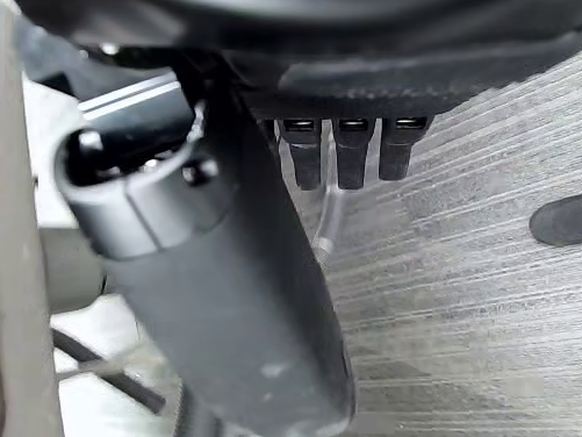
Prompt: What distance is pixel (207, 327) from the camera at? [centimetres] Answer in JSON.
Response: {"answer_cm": 7}

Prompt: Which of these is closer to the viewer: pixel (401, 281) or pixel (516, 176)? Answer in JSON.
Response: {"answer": "pixel (516, 176)"}

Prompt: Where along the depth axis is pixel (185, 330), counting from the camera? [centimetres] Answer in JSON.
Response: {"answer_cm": 7}

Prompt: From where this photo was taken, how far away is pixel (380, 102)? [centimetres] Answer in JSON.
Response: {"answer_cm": 9}

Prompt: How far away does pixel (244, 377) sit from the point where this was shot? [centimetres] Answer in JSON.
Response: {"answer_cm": 8}

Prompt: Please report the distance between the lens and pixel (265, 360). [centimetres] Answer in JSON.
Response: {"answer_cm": 8}

